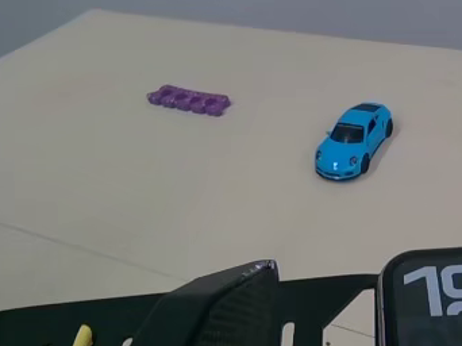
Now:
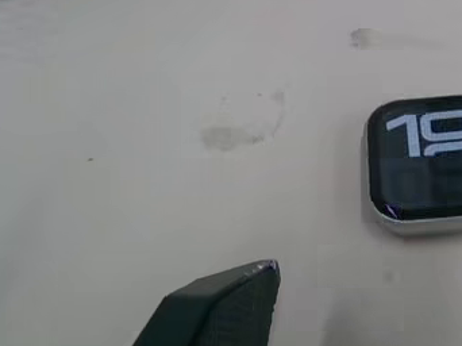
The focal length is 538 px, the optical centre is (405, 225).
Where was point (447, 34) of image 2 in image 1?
out of view
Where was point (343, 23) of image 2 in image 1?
out of view
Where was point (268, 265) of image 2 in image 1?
on the gripper
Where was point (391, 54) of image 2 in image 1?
out of view
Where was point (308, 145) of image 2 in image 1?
out of view
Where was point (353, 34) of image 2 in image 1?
out of view
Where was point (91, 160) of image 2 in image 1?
out of view
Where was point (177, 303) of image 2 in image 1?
on the gripper
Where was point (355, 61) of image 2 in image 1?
out of view
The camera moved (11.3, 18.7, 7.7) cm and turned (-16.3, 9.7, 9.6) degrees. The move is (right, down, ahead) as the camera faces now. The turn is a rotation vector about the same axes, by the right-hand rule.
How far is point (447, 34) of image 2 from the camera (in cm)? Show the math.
Same point in image 1: out of view, so can't triangulate
Estimated depth ≈ 17.6 cm
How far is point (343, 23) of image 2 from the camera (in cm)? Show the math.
Same point in image 1: out of view, so can't triangulate
Estimated depth ≈ 18.1 cm
